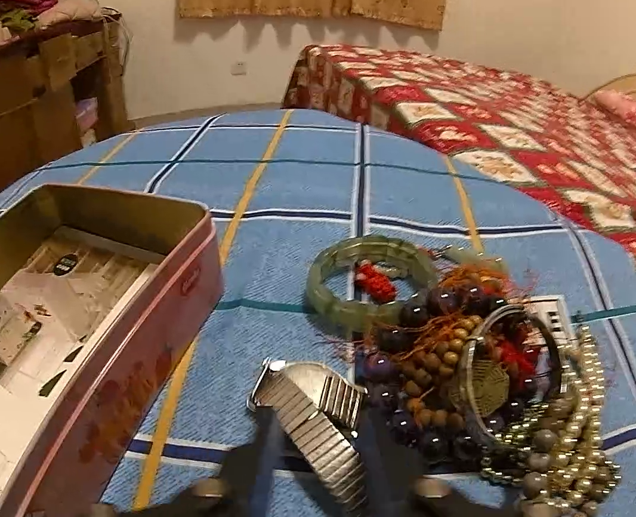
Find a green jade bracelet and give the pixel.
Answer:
[367, 276]

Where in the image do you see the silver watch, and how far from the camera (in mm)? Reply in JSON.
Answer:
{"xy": [314, 419], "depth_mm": 115}

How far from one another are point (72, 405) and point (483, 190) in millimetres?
300

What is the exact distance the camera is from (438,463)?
4.69 inches

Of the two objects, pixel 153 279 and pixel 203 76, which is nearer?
pixel 153 279

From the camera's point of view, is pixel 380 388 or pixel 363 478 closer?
pixel 363 478

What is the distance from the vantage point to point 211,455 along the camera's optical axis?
0.118 m

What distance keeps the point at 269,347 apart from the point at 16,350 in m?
0.141

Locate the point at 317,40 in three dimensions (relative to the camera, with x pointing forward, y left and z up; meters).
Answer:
(1.881, 0.004, 1.291)

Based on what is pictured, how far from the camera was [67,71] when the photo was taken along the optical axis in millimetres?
882

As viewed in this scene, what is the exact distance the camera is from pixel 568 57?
181.8 centimetres

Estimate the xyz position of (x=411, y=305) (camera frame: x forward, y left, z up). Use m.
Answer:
(0.154, -0.041, -0.020)

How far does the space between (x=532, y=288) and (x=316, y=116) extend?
28.5 cm

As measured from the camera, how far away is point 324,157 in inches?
11.84

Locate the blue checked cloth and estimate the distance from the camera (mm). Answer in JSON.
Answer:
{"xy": [290, 199], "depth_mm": 249}

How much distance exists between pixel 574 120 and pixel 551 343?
1034 mm

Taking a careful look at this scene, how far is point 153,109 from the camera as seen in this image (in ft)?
6.281

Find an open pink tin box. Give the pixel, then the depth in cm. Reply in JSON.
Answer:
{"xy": [33, 366], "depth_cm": 13.7}

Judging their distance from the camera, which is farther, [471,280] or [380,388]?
[471,280]

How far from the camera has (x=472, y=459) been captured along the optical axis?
0.381 feet

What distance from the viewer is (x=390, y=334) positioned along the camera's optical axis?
148mm
